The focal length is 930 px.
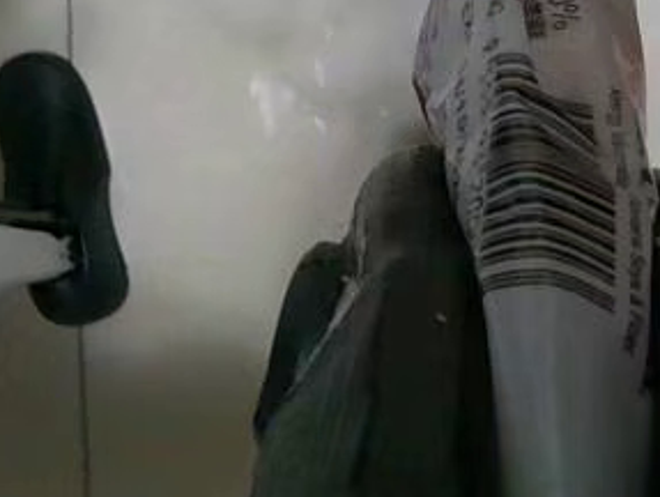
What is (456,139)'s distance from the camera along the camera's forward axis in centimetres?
7.7

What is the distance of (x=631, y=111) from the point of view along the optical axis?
7.4 cm

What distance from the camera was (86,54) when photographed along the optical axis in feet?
2.137

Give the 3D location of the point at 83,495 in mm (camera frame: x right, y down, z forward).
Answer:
(-178, 179, 744)

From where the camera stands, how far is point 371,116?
0.627m

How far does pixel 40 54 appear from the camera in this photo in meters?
0.657

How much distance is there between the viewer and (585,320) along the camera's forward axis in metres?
0.062

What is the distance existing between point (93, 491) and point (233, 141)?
28.8 cm

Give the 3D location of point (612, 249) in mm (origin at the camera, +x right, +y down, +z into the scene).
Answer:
(20, 0, 65)

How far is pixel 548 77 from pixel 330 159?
0.568 meters

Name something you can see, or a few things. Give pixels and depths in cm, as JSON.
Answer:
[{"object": "rolled plastic packet", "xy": [525, 8], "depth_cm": 8.3}]

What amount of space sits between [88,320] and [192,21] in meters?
0.227

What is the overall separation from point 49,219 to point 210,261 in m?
0.110

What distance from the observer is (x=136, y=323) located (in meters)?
0.695

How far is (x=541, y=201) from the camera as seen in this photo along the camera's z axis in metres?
0.065
